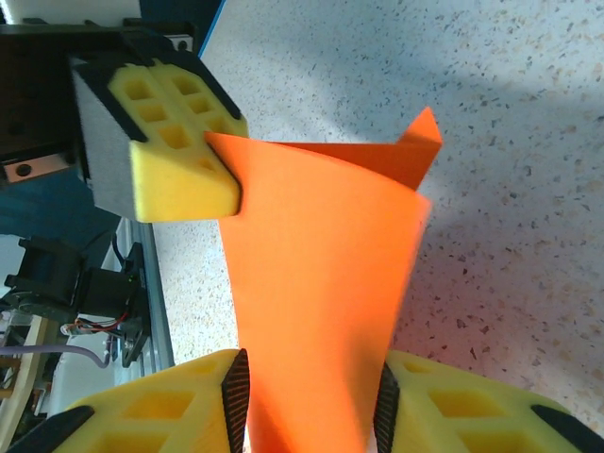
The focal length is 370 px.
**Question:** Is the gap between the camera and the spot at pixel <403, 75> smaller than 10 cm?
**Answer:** no

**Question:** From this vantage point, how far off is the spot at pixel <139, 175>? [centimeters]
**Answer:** 12.5 cm

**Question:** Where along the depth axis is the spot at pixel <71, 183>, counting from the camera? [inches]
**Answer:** 27.8 in

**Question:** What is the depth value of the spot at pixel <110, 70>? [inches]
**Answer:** 5.1 in

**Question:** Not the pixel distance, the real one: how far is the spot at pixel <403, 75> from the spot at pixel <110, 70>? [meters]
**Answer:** 0.154 m

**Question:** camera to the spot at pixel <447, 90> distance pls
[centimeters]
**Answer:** 18.4 cm

